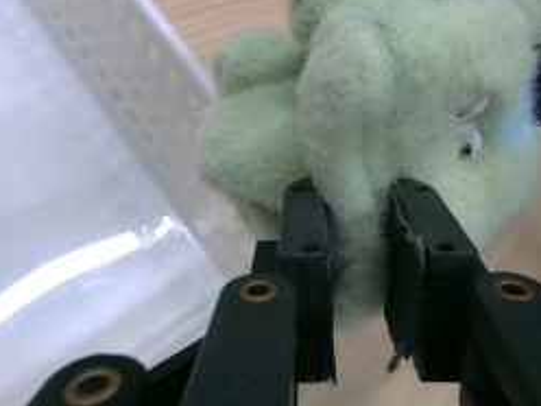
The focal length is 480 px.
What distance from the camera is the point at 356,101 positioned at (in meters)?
0.079

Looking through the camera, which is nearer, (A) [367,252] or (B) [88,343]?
(A) [367,252]

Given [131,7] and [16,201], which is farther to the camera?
[16,201]

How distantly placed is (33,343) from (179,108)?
4.47 inches

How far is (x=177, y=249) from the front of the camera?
9.66 inches

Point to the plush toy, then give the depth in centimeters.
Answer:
(380, 92), 8.1 centimeters

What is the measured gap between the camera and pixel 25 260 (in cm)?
21.8

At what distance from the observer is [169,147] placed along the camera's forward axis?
231 millimetres

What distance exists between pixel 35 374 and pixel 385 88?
18.6cm

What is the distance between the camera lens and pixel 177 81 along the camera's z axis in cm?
20.4

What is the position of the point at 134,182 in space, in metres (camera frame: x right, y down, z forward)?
(-0.070, -0.011, 0.254)

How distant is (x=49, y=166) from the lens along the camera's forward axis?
0.242 metres

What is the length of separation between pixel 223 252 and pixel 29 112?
0.123 meters

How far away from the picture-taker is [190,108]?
0.205 m

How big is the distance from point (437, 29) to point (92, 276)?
7.48 inches

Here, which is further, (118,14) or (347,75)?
(118,14)

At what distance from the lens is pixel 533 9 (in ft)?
0.438

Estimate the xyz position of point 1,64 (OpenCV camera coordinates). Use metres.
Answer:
(-0.140, -0.073, 0.258)
